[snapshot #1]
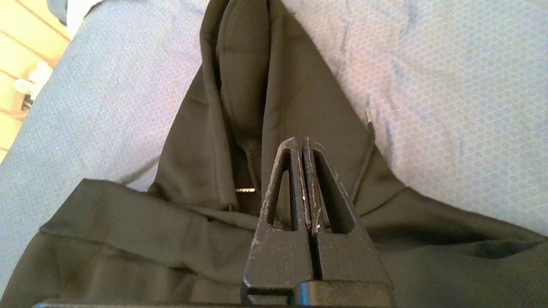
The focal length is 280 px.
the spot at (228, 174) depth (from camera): 276 mm
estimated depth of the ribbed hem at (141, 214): 281 mm
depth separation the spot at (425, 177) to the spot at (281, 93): 45 mm
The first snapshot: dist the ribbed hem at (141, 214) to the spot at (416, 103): 301 mm
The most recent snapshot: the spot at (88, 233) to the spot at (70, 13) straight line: 485 mm
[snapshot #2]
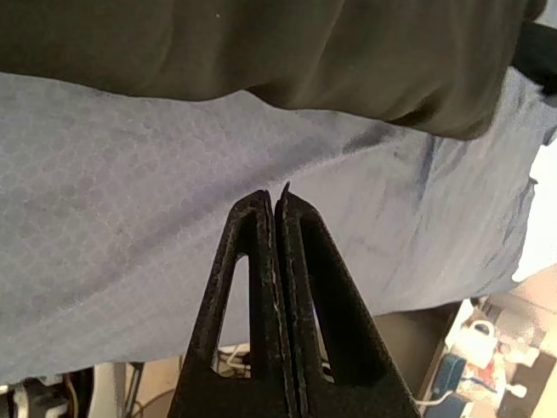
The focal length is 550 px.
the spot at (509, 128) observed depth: 778 mm
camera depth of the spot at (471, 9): 331 mm
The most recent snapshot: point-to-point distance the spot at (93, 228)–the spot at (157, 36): 94 mm
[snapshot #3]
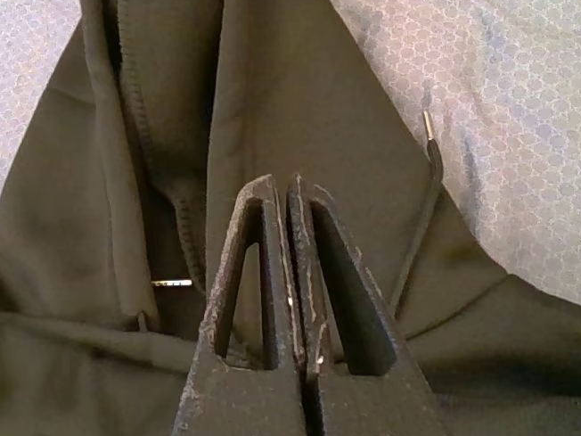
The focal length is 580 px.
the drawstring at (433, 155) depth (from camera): 281 mm
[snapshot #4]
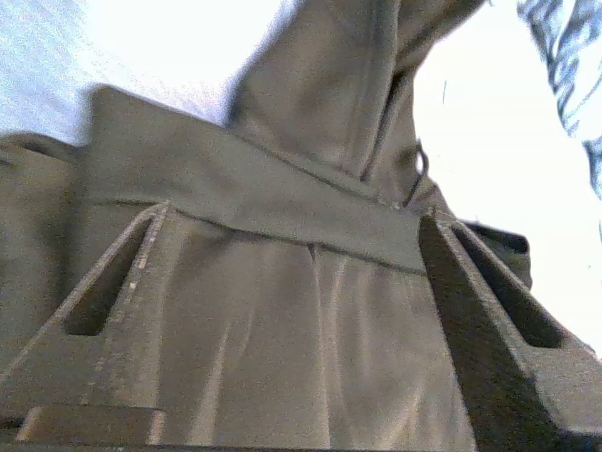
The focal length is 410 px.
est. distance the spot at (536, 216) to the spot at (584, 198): 255 mm
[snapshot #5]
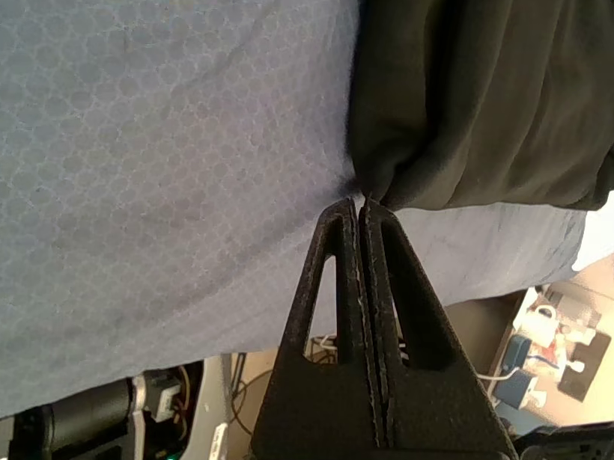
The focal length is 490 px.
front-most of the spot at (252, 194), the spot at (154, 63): The spot at (154, 63)
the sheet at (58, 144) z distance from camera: 153 mm
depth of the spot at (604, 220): 1167 mm
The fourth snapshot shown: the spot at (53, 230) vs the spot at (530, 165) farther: The spot at (530, 165)
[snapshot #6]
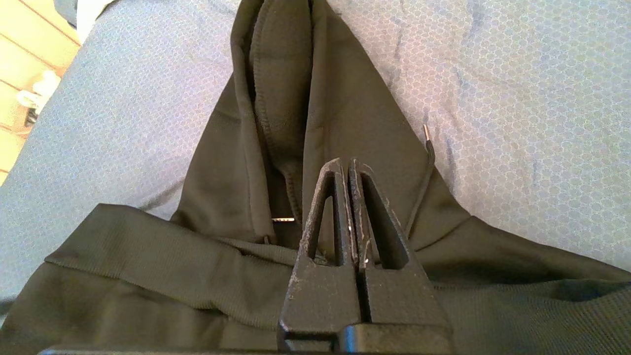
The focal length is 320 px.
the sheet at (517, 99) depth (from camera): 272 mm
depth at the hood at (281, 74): 271 mm
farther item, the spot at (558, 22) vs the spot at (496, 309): The spot at (558, 22)
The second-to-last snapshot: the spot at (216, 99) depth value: 192 mm
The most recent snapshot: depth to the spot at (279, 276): 241 mm
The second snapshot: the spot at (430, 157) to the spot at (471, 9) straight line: 215 mm
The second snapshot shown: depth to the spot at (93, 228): 219 mm
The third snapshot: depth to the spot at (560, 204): 271 mm
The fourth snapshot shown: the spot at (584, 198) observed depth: 949 mm
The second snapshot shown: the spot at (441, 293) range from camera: 882 mm
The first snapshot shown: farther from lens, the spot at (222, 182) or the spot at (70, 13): The spot at (70, 13)
